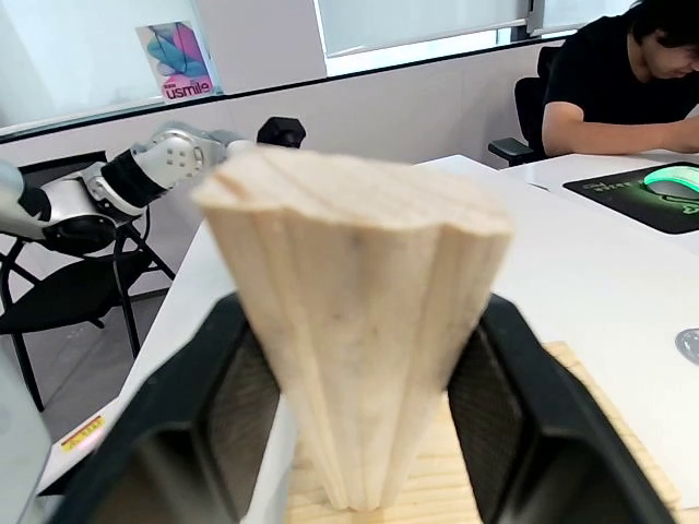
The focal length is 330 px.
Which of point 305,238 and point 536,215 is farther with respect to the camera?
point 536,215

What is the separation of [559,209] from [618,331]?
313mm

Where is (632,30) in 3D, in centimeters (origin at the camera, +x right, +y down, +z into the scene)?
(67.0, -59.7, 77.5)

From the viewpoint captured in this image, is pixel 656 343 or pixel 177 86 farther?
pixel 177 86

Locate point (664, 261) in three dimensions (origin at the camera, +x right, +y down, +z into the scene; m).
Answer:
(0.387, -0.021, 0.411)

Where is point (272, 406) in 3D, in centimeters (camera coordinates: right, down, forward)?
(-1.9, 2.9, 7.5)

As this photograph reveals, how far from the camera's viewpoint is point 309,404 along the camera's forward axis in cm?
8.2

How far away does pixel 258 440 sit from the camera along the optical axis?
2.76 inches

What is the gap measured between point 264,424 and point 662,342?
1.283 feet

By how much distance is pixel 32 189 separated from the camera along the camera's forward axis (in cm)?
38.3

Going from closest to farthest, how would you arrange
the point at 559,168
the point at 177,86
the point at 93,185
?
the point at 93,185 < the point at 559,168 < the point at 177,86

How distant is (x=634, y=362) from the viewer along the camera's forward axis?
0.297 m

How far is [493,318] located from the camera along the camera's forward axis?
0.065 m

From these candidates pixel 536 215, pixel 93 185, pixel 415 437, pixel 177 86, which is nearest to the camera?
pixel 415 437

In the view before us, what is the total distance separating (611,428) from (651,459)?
0.243m

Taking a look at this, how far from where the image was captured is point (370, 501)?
0.450 feet

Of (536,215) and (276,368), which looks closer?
(276,368)

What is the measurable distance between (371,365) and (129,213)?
455mm

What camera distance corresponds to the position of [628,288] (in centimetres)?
37.8

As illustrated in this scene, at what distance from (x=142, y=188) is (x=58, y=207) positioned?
0.320ft

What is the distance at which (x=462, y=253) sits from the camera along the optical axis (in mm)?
55

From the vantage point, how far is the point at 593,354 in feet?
1.021

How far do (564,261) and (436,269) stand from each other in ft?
1.545
